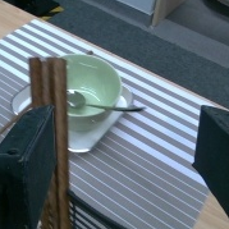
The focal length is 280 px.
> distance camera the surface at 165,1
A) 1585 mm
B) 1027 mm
A) 1585 mm
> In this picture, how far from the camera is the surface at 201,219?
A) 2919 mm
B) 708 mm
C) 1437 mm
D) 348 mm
D) 348 mm
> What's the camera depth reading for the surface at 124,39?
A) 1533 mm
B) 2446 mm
A) 1533 mm
